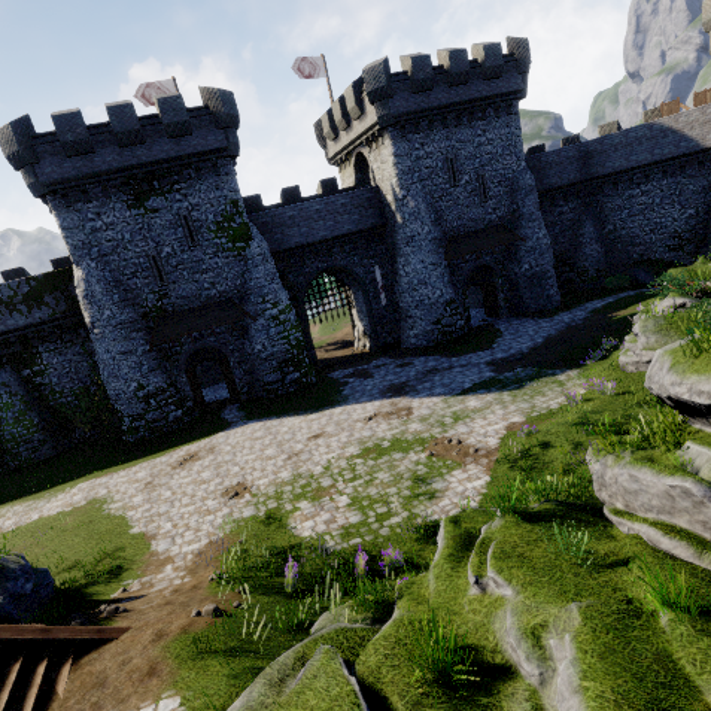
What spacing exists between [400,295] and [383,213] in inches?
229

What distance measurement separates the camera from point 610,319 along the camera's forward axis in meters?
28.1

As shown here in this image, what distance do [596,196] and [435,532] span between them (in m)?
34.7

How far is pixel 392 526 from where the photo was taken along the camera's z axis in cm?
1276

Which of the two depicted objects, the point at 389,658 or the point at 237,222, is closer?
the point at 389,658

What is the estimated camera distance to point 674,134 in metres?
34.2

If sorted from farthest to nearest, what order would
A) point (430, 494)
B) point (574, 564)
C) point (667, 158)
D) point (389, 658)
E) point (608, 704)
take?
1. point (667, 158)
2. point (430, 494)
3. point (574, 564)
4. point (389, 658)
5. point (608, 704)

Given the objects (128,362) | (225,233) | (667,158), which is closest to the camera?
(128,362)

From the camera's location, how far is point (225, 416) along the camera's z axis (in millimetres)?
27630

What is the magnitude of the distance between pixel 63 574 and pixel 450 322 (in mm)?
26344

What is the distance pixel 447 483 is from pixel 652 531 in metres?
7.77

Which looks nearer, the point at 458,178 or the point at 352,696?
the point at 352,696

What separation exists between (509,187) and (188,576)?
106ft

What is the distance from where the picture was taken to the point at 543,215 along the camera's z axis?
3853cm

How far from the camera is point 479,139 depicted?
1319 inches

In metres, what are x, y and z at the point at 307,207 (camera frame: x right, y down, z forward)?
(-3.25, -9.66, 32.67)

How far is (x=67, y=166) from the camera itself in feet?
80.8

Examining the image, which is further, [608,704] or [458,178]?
[458,178]

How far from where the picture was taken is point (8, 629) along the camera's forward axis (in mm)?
7692

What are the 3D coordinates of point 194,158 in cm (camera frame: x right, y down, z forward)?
(-888, -1065, 2689)

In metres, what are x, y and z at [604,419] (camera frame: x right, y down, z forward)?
(7.68, 2.04, 15.04)

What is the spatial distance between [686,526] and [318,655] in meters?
5.40

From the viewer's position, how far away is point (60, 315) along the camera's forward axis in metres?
27.8
